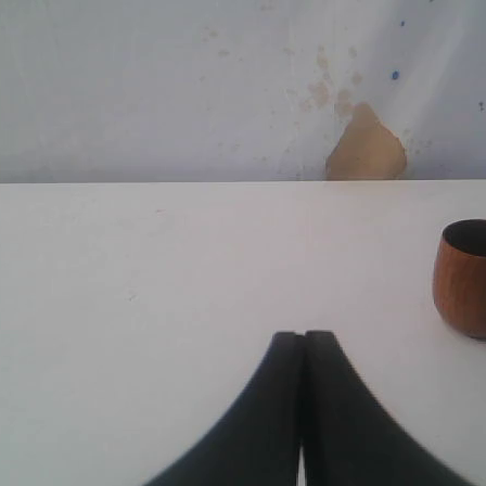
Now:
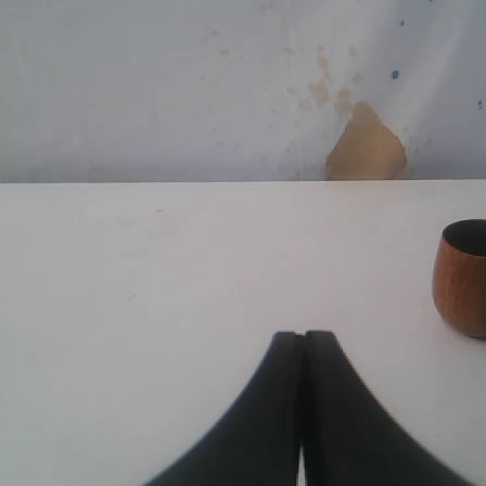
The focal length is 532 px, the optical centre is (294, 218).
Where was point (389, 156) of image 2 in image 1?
[390, 157]
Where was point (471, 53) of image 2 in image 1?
[471, 54]
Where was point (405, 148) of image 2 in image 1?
[405, 149]
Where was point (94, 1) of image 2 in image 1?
[94, 1]
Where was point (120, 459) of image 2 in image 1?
[119, 459]
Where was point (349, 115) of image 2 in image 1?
[349, 116]
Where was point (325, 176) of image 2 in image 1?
[326, 176]
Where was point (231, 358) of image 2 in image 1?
[231, 358]
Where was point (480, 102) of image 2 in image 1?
[479, 103]
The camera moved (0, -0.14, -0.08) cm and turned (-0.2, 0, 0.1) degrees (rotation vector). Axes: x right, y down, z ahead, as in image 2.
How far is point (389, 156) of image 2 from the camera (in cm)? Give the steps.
In image 1: (390, 157)
Lens distortion: small
Corrected for the turn = (390, 157) rotated by (0.2, 0, -0.1) degrees = (390, 155)
Shift in x = 390 − 389 = 1 px, too small to triangulate
Depth by eye ≈ 69.1 cm
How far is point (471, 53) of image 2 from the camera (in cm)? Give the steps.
In image 1: (471, 54)
Lens distortion: small
Corrected for the turn = (471, 54) rotated by (0.2, 0, -0.1) degrees = (471, 52)
Shift in y = 52 − 53 = -1 px, too small to triangulate
Depth by eye ≈ 61.1 cm
